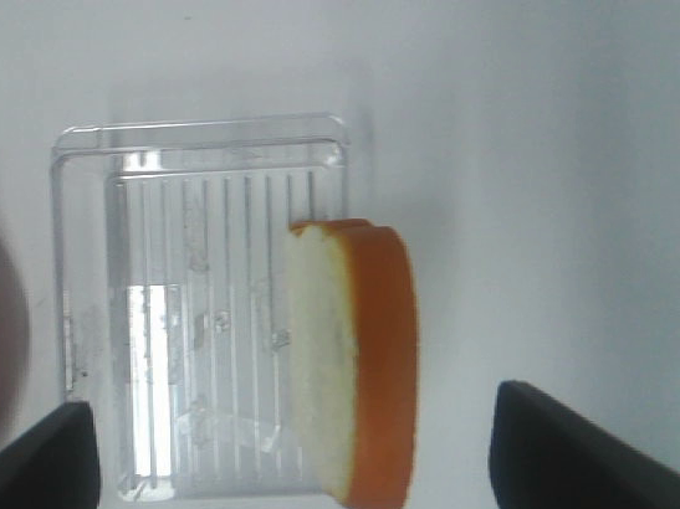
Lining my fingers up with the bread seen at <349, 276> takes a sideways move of 2.4 cm to the right.
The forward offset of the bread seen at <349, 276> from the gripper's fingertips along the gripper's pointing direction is 8.7 cm.
